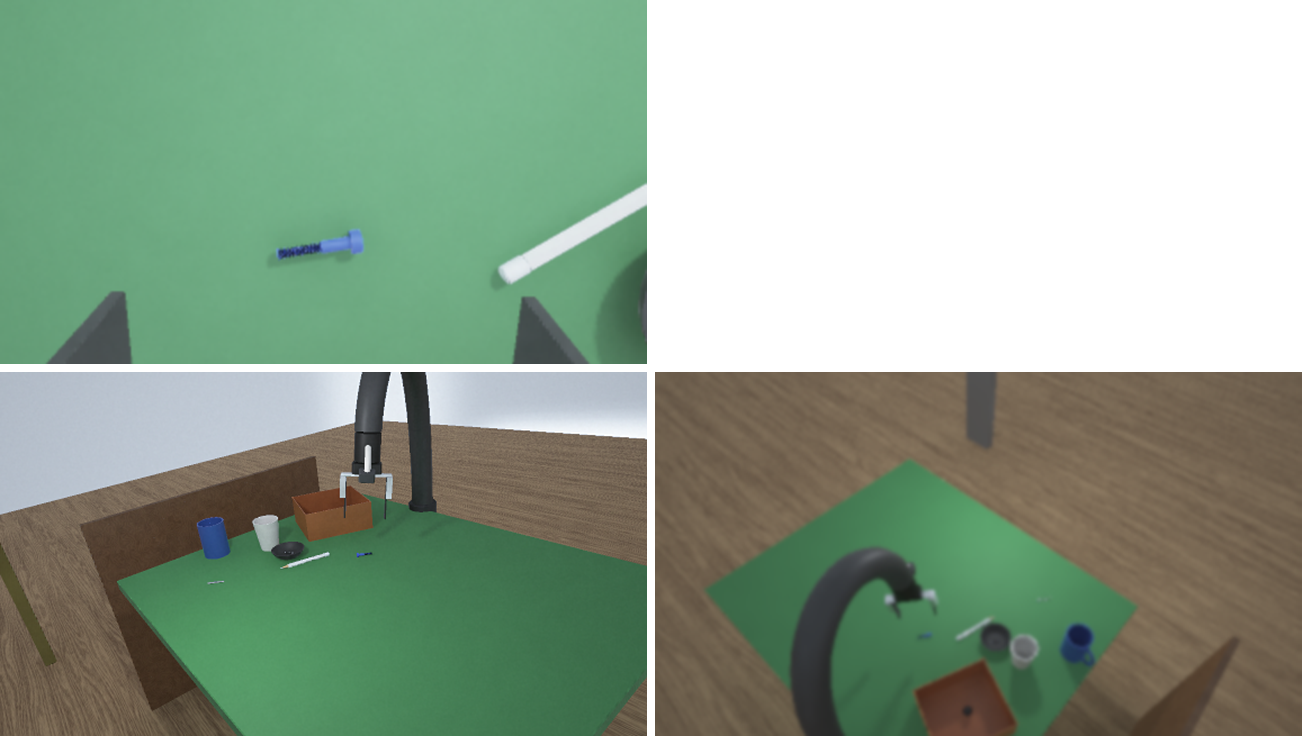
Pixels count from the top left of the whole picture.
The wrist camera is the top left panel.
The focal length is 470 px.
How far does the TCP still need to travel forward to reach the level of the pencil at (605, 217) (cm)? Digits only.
12.3
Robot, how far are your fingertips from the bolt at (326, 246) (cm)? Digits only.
10.8
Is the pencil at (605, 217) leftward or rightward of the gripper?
right
